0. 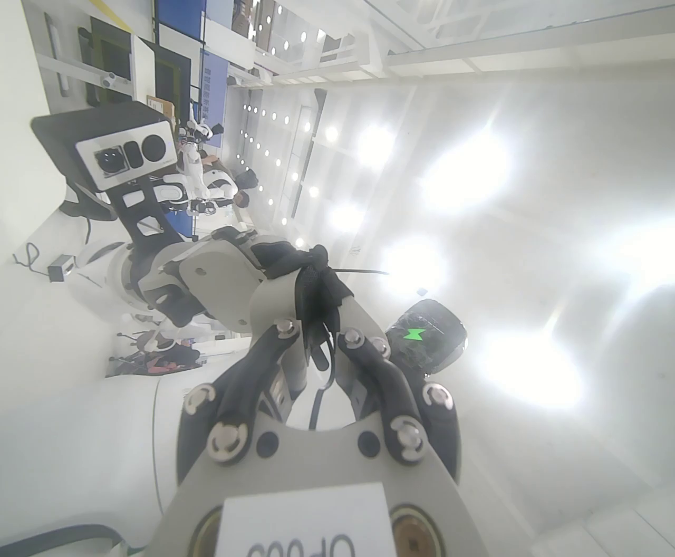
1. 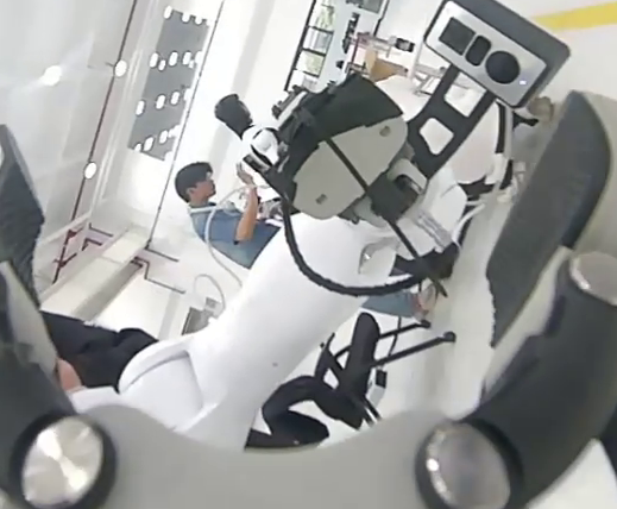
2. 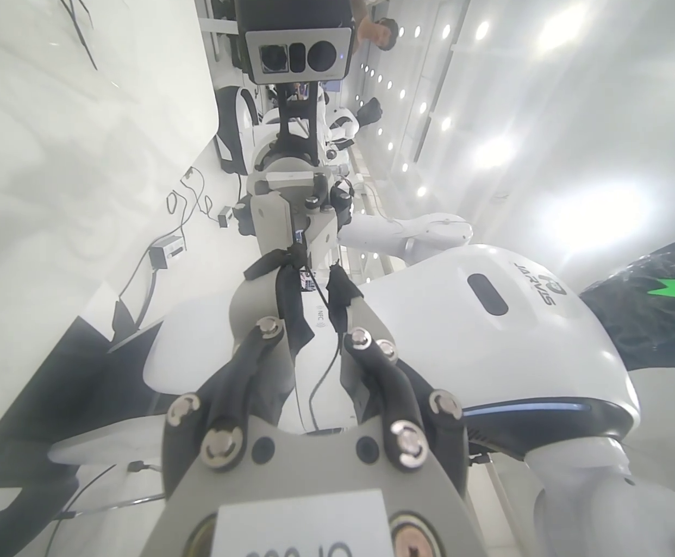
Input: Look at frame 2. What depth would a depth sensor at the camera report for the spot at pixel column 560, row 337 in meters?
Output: 0.29 m
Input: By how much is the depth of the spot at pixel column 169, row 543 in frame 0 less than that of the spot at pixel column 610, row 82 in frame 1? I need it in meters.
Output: 1.95 m
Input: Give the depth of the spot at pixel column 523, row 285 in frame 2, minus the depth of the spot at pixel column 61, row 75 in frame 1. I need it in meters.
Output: -6.03 m
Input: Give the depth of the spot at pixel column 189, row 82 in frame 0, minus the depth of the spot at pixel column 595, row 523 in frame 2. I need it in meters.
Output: 2.26 m
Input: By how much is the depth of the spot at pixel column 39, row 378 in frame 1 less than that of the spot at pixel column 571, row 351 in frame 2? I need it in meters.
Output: 0.21 m
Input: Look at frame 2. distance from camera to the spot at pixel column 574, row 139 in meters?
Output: 3.35 m
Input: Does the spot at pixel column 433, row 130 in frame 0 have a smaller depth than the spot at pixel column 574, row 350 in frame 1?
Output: no
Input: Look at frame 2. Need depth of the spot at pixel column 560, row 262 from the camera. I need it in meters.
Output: 3.56 m
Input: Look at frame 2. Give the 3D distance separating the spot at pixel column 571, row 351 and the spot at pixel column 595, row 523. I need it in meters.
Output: 0.16 m
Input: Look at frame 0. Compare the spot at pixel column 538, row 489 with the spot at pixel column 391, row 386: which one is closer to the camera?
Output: the spot at pixel column 391, row 386
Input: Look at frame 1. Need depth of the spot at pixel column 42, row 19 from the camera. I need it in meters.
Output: 5.61 m
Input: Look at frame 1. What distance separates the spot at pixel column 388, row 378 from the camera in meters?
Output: 3.77 m
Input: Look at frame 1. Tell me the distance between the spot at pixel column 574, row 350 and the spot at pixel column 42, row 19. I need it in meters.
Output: 6.99 m
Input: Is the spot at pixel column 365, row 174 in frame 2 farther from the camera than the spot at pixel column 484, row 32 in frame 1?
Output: yes
